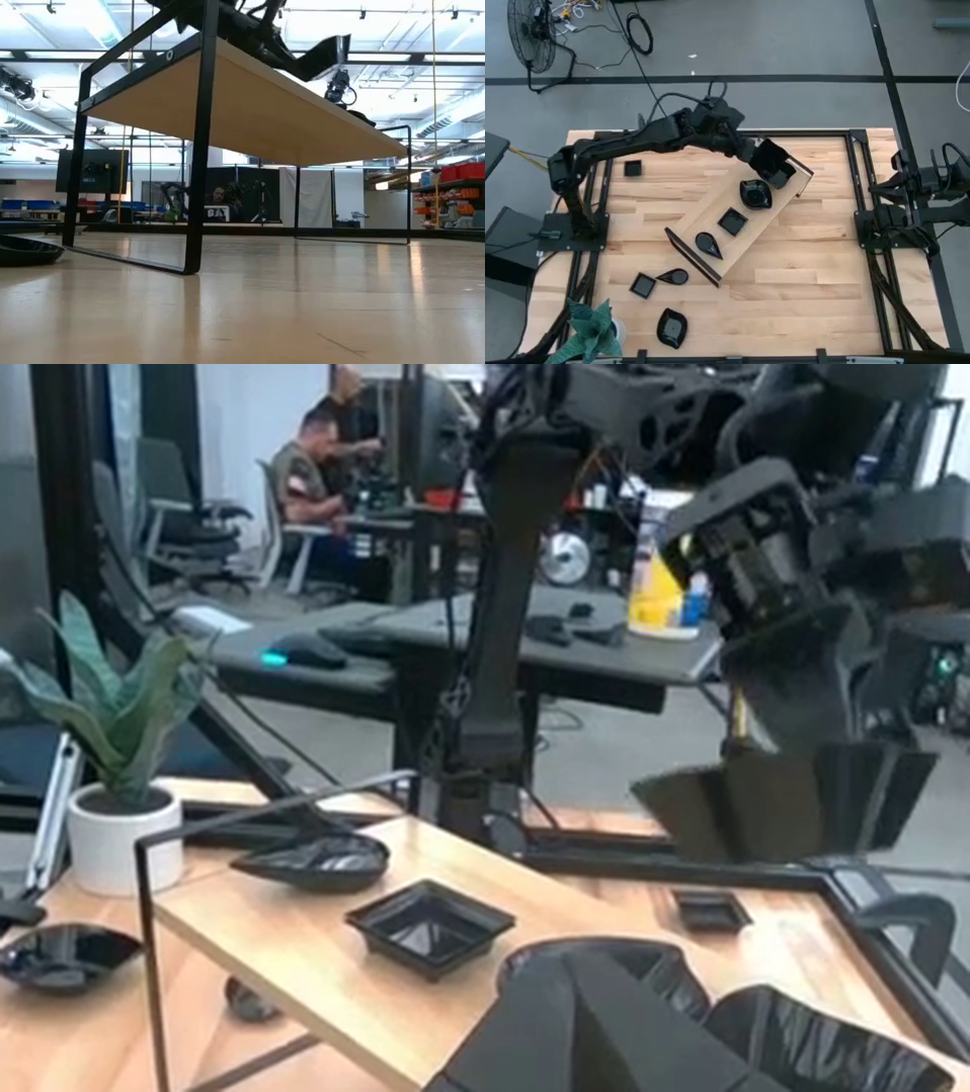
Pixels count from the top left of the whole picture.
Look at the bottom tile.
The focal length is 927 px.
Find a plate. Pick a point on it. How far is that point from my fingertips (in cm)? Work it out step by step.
Where the fingertips would meet: at (574, 993), depth ≈ 10.9 cm
Plate: at (791, 806), depth ≈ 38.0 cm
Ahead = object depth - fingertip depth = 38.0 - 10.9 = 27.1 cm
Right of the fingertips ≈ 11.6 cm
Down from the fingertips ≈ -3.1 cm
Total distance = √(ahead² + right² + down²) = √(27.1² + 11.6² + (-3.1)²) = 29.6 cm
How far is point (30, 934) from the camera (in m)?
0.682
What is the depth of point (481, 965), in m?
0.443
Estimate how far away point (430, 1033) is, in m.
0.399
